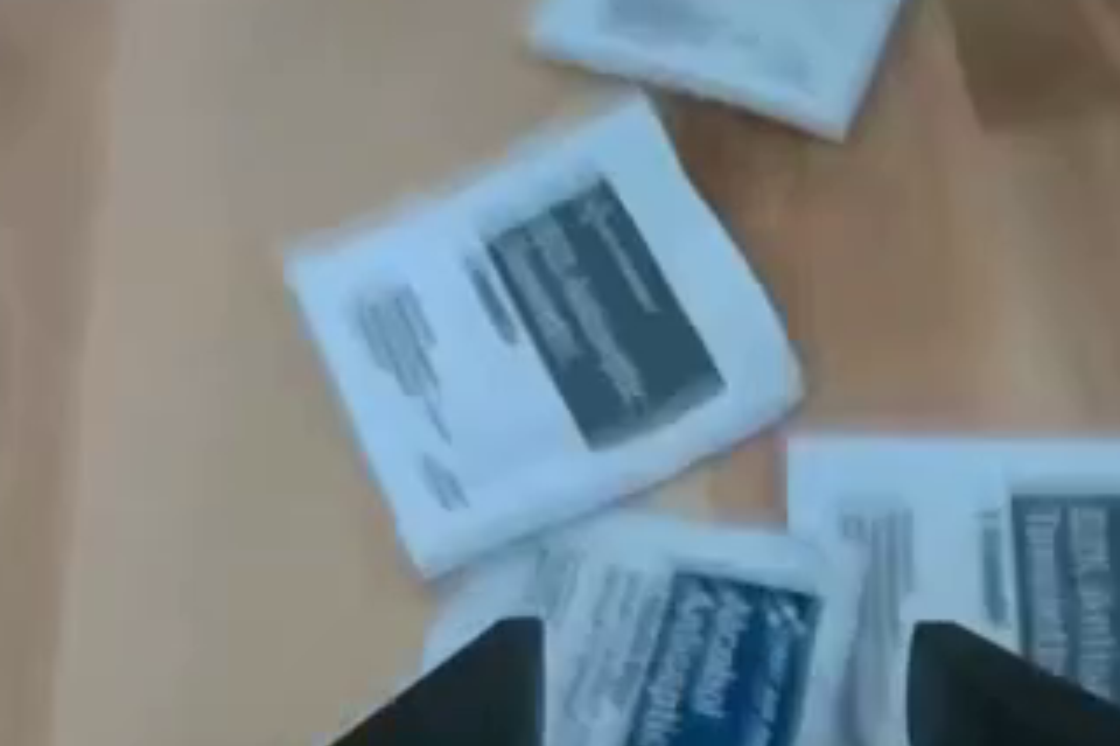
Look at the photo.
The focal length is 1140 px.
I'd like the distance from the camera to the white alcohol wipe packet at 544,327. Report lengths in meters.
0.152
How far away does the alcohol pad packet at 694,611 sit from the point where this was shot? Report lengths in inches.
5.4
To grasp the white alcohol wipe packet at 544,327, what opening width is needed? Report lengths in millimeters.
56
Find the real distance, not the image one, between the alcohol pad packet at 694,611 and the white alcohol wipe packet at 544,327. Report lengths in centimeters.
4.4
